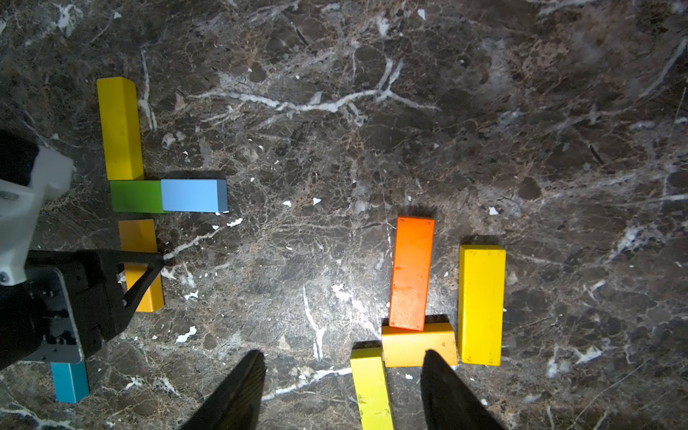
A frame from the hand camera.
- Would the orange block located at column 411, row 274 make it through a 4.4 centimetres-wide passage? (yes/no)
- yes
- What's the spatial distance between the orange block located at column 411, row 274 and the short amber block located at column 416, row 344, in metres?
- 0.057 metres or so.
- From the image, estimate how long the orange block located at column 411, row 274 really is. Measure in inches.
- I'd put the orange block located at column 411, row 274 at 3.5 inches.
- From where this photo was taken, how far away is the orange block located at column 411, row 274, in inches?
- Roughly 7.9 inches.
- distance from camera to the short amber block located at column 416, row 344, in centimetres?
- The camera is 20.5 centimetres from the short amber block located at column 416, row 344.
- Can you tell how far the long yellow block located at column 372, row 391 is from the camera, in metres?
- Maybe 0.217 metres.
